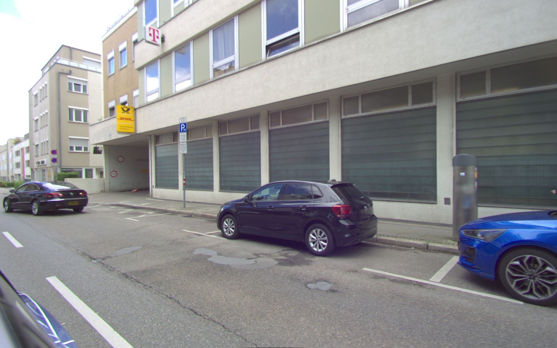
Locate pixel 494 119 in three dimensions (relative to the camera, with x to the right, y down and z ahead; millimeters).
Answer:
(5392, -1285, 7091)

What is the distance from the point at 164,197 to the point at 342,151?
1235 cm

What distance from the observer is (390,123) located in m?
8.76

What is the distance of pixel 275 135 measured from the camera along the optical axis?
12.0 meters

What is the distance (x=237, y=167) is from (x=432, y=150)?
812 cm

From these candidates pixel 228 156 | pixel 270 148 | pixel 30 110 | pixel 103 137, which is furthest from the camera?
pixel 30 110

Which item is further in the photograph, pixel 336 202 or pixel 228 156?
pixel 228 156

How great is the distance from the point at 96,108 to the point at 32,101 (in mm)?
12036

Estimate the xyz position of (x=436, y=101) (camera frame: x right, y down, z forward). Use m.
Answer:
(4.44, -1.89, 7.91)

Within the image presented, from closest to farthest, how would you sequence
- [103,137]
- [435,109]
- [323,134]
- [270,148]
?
[435,109] → [323,134] → [270,148] → [103,137]

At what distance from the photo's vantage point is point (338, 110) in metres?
9.87

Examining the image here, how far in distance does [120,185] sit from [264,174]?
19.1m

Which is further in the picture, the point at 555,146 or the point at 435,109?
the point at 435,109

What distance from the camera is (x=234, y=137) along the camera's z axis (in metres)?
13.6

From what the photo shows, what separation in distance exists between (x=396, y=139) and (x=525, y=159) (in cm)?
300

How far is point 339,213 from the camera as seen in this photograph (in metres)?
5.23

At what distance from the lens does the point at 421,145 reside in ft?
26.9

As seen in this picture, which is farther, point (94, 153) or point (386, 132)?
point (94, 153)

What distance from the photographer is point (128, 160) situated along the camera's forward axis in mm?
26409

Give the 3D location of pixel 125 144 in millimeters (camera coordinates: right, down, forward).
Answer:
(-12091, -2267, 23547)

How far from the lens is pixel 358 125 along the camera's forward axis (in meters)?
9.47

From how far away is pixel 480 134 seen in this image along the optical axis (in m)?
7.29

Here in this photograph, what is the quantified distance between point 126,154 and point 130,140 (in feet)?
20.4
